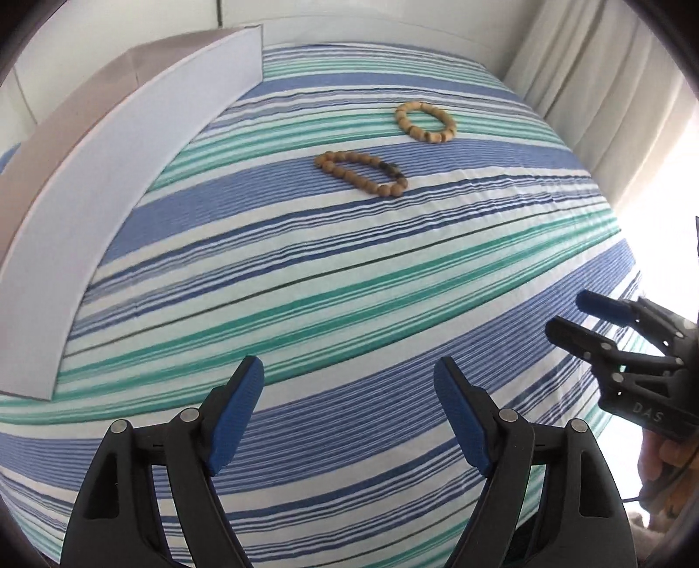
(1) I'd like the distance from the camera to point 500,391. Answer in centimetres.
Solution: 17.5 cm
(2) What distance separates point 424,214 from point 142,282 (centimetres)?
Solution: 25.2 cm
(3) How far from the camera would you say point 485,224 is (centimetres)?
Solution: 23.4 cm
(4) Point 424,214 is less than 50 cm from camera, true? Return a boolean.
Solution: True
(5) How much distance separates the camera from point 326,277 (centimetres)?
Solution: 19.6 cm
